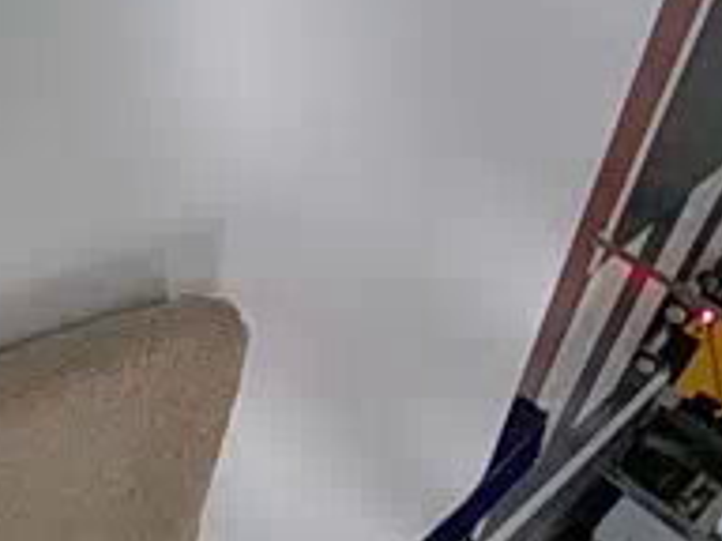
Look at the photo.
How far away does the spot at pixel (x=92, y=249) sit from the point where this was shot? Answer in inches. 10.8
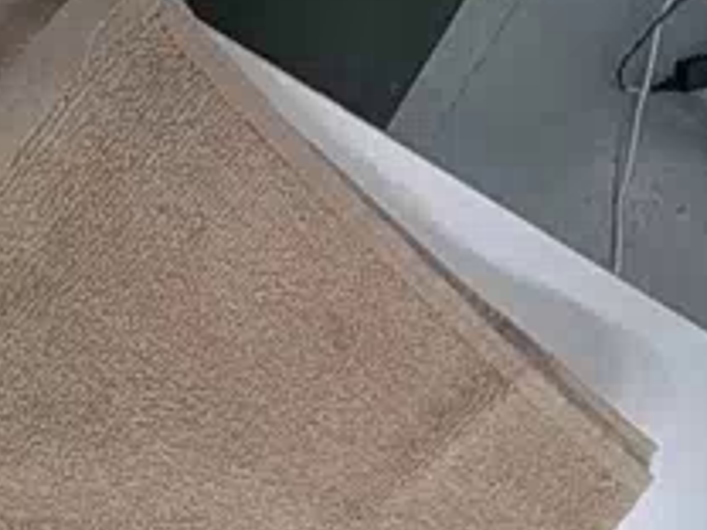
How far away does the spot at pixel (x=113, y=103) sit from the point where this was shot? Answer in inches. 7.5
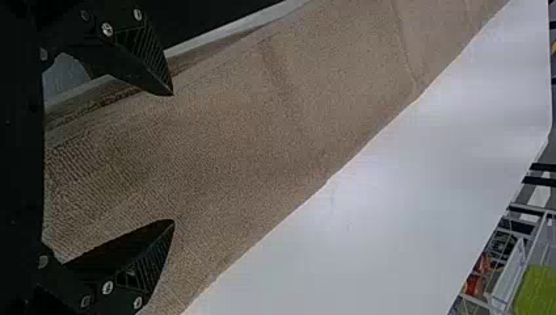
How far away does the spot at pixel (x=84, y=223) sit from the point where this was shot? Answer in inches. 7.8
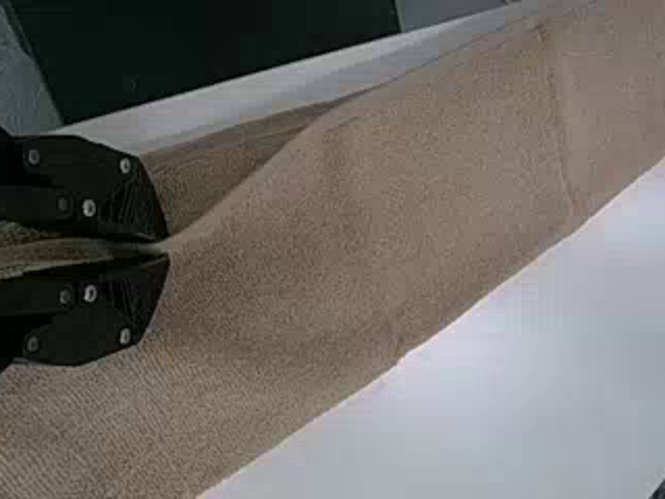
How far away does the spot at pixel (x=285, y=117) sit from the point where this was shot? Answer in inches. 9.2
